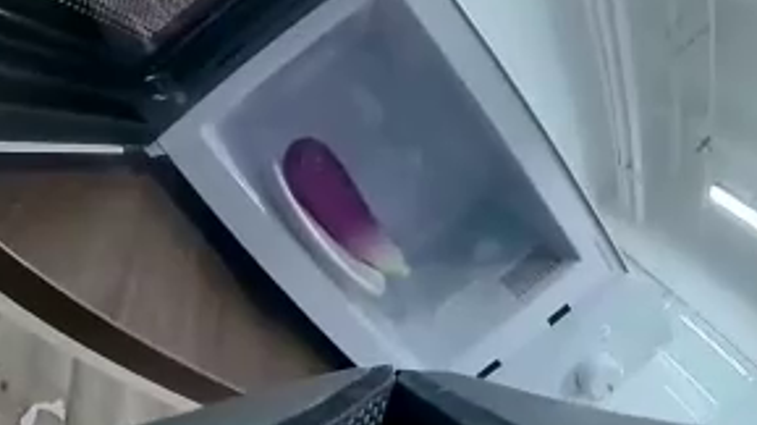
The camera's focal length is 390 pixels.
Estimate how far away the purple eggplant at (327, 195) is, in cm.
33.8
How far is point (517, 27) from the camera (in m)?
2.83
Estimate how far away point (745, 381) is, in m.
2.73
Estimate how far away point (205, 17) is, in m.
0.20
